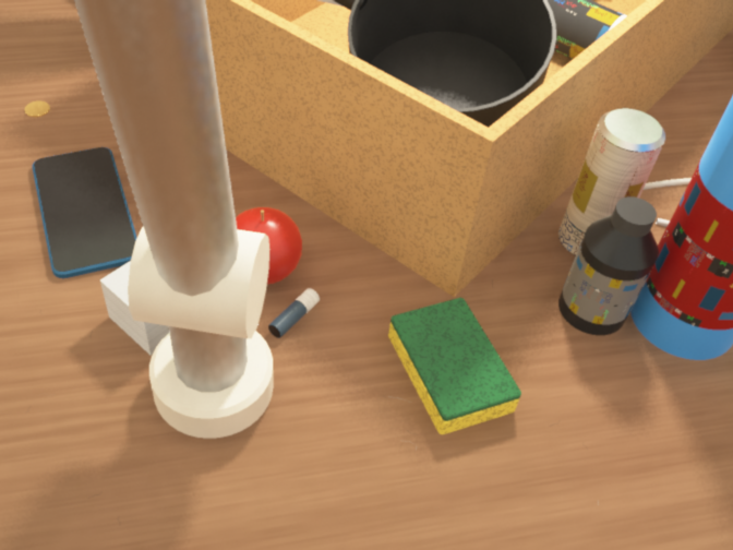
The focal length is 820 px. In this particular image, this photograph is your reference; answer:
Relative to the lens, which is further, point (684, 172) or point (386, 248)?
point (684, 172)

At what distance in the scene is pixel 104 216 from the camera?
28.52 inches

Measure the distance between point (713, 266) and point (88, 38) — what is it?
46.7cm

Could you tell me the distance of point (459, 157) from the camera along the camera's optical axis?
60.8 cm

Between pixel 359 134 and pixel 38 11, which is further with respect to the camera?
pixel 38 11

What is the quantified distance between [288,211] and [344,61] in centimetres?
17.5

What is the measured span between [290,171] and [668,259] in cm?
33.6

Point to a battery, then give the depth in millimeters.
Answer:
(293, 313), 662 millimeters

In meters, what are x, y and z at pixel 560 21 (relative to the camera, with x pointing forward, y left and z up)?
(0.918, -0.215, 0.281)

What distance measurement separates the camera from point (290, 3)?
947 mm

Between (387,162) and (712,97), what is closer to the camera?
(387,162)

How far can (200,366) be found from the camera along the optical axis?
0.556m

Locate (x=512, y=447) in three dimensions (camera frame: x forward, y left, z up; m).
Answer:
(0.612, -0.108, -0.128)

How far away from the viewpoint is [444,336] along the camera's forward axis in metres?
0.643

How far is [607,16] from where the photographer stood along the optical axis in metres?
0.902

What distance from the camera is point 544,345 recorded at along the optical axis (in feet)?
2.225

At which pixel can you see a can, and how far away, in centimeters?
[611, 170], 66.7 centimeters

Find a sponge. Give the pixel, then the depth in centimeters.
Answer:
[453,366], 62.5 centimeters

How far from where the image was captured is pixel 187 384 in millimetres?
580

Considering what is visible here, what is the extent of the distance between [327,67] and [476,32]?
20.2cm
